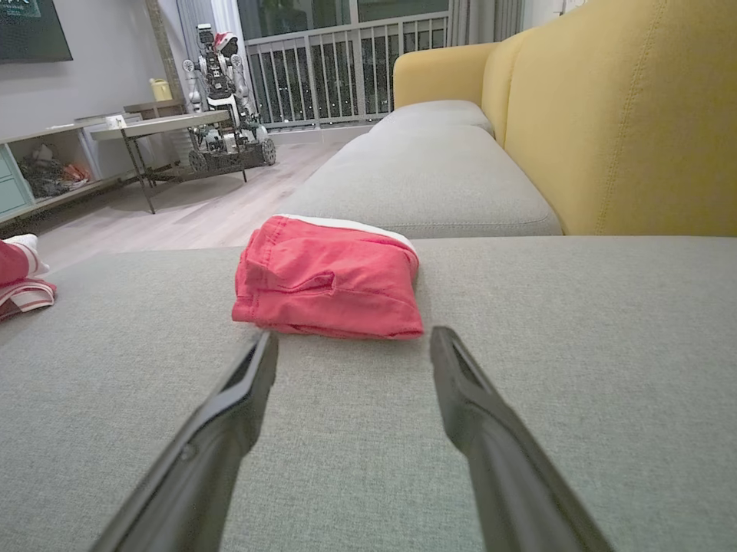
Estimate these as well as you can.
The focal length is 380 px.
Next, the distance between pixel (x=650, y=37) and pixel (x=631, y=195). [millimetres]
around 200 millimetres
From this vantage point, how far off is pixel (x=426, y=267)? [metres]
around 0.397 metres
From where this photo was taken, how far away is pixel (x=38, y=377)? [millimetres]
around 298 millimetres
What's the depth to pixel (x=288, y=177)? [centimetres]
around 257.0 centimetres
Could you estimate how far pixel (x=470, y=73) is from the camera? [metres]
around 2.492 metres
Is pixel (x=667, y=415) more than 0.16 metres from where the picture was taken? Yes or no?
yes
